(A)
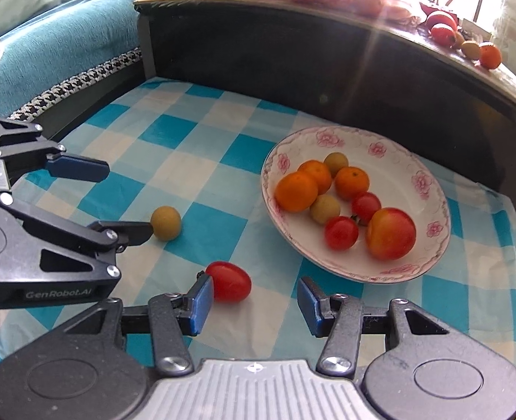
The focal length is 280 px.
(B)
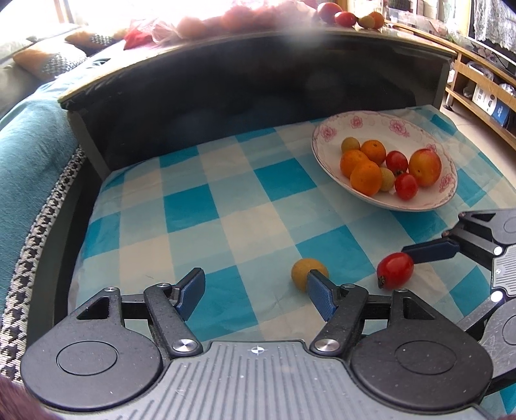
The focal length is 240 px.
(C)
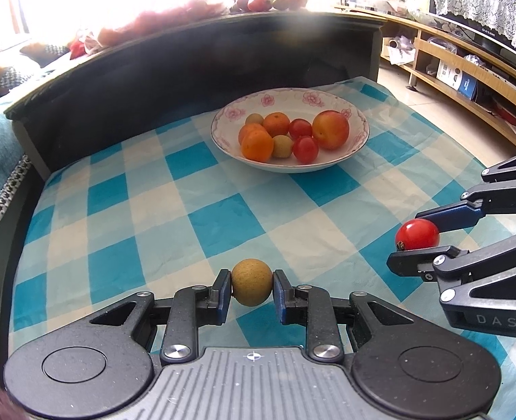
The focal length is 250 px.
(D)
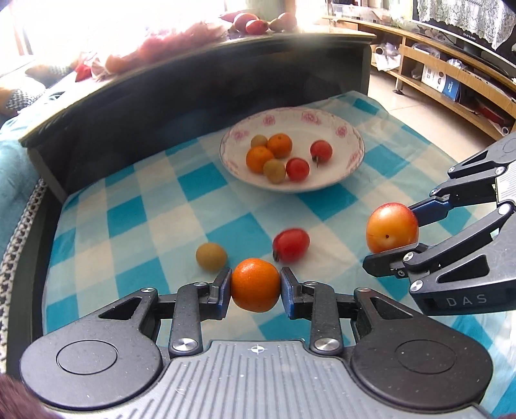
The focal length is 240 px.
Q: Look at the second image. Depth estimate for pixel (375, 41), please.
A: Close to 23cm.
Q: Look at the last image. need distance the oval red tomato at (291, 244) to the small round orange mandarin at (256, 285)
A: Just about 8cm.
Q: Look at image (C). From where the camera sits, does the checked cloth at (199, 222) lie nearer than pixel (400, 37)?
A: Yes
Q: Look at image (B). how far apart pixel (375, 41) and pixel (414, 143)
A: approx 15cm
